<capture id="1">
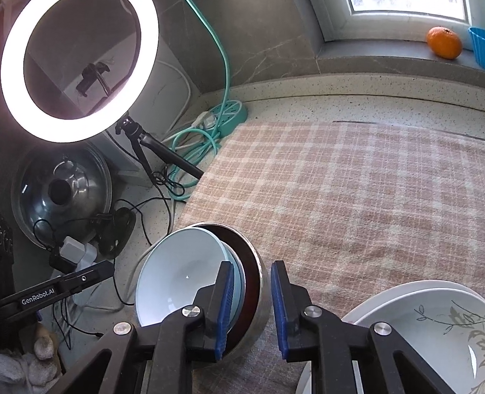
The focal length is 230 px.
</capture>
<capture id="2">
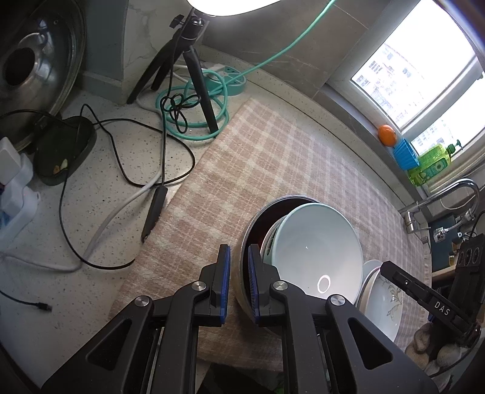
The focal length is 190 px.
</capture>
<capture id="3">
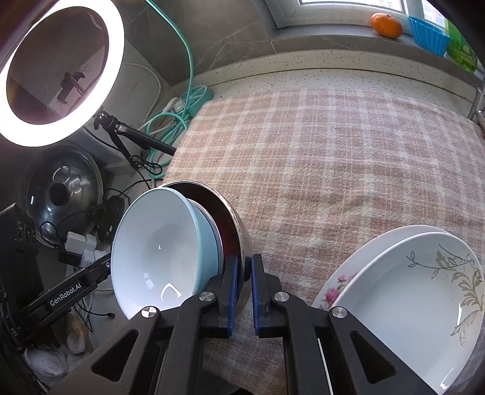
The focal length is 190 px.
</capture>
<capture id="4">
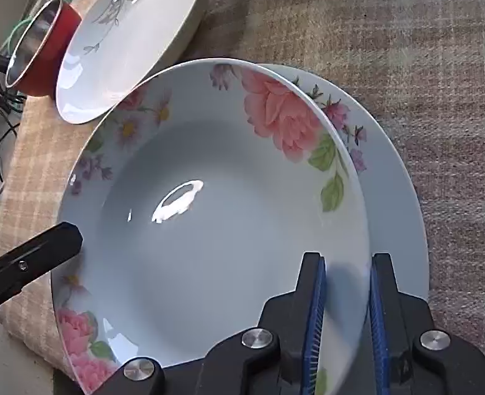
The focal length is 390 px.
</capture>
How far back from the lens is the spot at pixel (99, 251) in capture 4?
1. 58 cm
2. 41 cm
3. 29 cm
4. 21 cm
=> 4. 21 cm
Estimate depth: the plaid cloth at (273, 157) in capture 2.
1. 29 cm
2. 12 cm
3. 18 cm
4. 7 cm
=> 1. 29 cm
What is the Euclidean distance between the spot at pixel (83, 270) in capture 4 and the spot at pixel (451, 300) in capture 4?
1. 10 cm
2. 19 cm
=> 2. 19 cm
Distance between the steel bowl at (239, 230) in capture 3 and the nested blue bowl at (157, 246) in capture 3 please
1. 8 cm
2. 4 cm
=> 1. 8 cm
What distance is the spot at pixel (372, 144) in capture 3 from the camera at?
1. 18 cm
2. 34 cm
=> 1. 18 cm
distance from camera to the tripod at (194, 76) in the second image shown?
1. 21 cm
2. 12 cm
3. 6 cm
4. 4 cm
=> 1. 21 cm
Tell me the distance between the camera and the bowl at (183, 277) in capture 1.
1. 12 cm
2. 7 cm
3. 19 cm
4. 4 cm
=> 3. 19 cm
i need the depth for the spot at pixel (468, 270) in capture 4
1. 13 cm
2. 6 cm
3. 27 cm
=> 1. 13 cm
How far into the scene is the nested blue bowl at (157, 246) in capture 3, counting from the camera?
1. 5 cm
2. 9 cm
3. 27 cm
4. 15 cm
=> 4. 15 cm
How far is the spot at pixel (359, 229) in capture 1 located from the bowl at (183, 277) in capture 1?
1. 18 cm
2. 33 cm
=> 1. 18 cm
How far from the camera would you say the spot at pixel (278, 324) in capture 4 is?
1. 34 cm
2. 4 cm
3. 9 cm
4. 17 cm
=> 3. 9 cm
